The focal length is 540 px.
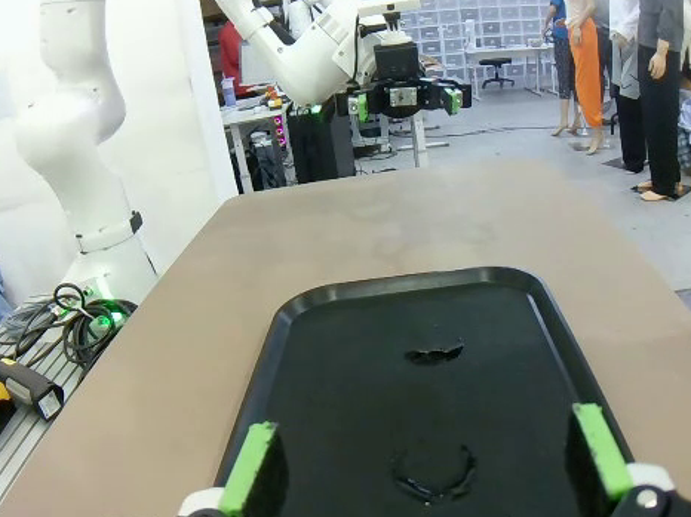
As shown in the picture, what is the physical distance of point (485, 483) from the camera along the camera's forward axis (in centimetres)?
30.1

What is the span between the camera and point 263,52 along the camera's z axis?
71.6 centimetres

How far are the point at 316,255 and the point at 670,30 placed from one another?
284.9 cm

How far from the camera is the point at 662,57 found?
8.005 feet

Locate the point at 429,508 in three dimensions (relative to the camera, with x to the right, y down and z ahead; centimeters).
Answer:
(4.9, 15.2, 29.2)

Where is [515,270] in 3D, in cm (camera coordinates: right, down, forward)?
(17.0, 1.2, 51.2)

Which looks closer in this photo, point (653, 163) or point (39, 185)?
point (39, 185)

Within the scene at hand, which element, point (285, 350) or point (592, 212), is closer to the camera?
point (285, 350)

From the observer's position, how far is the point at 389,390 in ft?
1.33

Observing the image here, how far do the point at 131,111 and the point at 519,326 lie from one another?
1693mm

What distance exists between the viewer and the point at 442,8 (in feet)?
17.63

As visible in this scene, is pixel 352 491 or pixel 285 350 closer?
pixel 352 491

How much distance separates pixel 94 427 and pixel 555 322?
1.360ft

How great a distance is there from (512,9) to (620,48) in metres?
2.47

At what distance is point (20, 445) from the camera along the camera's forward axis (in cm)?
57.2

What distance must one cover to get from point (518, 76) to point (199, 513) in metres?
6.25

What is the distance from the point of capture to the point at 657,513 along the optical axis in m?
0.08

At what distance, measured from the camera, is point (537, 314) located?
459 millimetres

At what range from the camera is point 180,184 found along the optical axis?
1.86 m

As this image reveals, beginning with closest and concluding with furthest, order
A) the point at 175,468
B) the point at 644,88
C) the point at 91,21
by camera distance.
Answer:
the point at 175,468 → the point at 91,21 → the point at 644,88

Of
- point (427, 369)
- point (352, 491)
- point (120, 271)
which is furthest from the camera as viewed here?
point (120, 271)

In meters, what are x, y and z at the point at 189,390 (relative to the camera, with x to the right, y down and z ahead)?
(-0.141, 0.117, 0.450)

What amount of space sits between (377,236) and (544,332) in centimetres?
30.4
